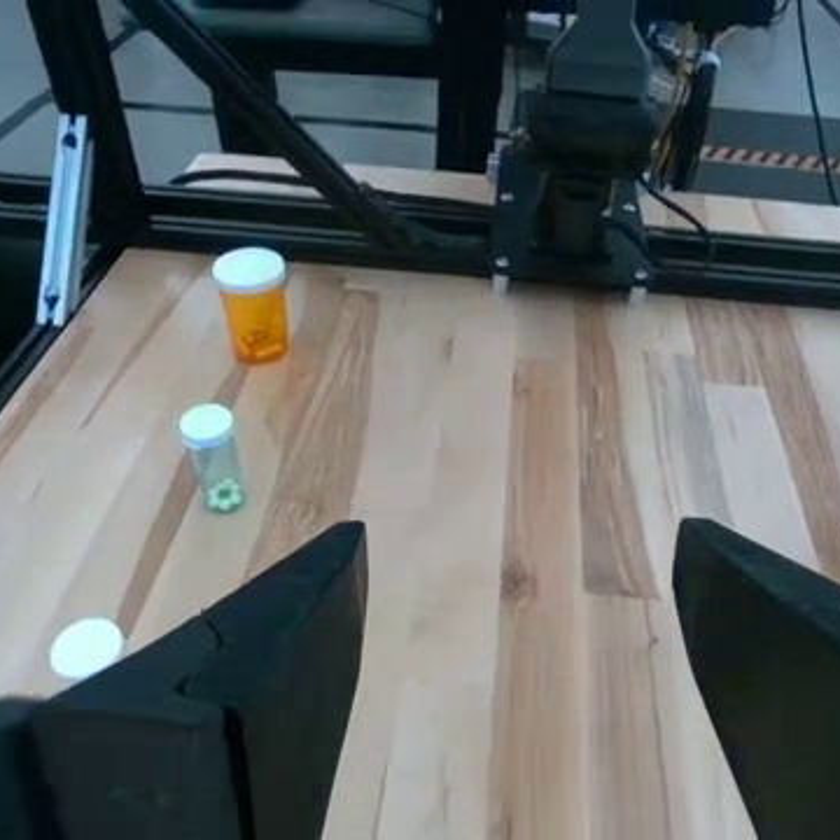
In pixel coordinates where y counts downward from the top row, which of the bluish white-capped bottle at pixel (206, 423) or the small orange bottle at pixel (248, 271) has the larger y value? the bluish white-capped bottle
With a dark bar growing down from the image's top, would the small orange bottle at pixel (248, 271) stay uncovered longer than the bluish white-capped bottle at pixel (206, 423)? no
